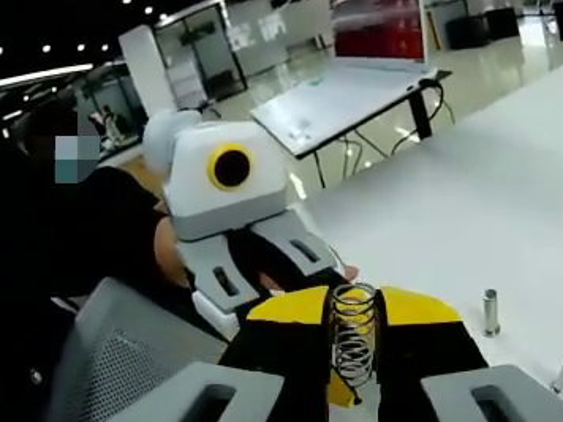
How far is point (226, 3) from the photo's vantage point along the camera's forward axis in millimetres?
4861

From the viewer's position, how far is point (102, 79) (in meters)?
5.11

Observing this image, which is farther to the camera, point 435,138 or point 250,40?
point 250,40

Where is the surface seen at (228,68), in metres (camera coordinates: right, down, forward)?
(-0.962, -2.349, 5.287)

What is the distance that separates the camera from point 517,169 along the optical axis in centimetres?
40.2

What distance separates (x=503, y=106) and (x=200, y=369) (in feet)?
2.44

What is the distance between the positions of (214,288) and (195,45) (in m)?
5.92

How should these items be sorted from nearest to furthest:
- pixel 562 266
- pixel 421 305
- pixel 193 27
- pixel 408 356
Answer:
pixel 408 356 → pixel 421 305 → pixel 562 266 → pixel 193 27

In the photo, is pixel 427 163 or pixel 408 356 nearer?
pixel 408 356

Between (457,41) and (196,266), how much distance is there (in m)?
5.44

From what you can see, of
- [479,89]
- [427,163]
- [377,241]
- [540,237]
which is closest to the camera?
[540,237]

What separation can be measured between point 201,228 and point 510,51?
15.373 ft

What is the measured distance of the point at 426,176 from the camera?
50.5 cm

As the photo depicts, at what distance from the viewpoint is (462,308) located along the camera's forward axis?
28.5 centimetres

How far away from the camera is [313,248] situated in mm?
202

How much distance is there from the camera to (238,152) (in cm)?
19.1

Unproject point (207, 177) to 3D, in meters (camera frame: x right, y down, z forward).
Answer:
(-0.042, -0.018, 0.188)

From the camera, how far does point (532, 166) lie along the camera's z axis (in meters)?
0.39

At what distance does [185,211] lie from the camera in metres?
0.19

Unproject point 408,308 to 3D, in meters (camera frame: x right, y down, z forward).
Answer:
(0.036, 0.031, 0.093)

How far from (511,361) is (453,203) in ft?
0.84

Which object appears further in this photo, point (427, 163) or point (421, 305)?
point (427, 163)

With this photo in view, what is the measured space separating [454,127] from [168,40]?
19.034ft
